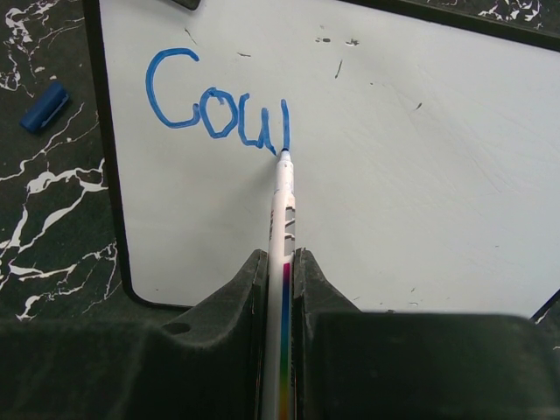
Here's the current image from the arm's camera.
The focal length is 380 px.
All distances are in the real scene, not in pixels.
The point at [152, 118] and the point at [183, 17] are 4.7 centimetres apart.
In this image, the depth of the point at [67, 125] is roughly 30.0 centimetres.
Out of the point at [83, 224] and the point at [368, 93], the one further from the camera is the point at [83, 224].
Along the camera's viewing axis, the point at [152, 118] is 17.4 centimetres out.
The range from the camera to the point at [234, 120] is 17.5 centimetres.
